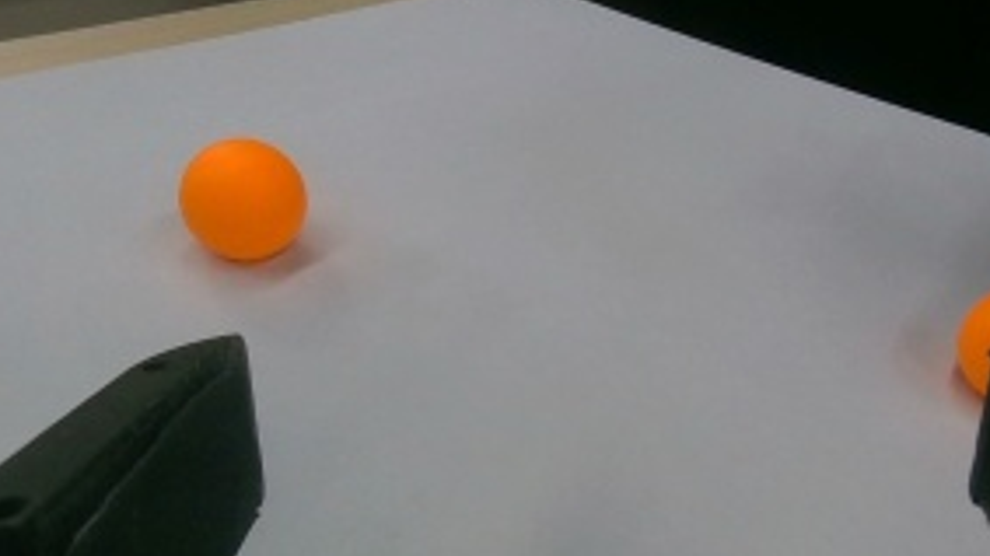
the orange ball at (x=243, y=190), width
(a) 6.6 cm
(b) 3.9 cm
b
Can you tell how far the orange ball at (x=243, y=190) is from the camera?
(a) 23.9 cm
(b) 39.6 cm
a
